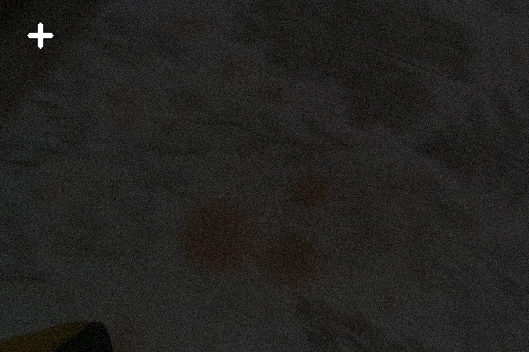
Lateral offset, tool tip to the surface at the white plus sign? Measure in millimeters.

Looks like 192 millimetres left.

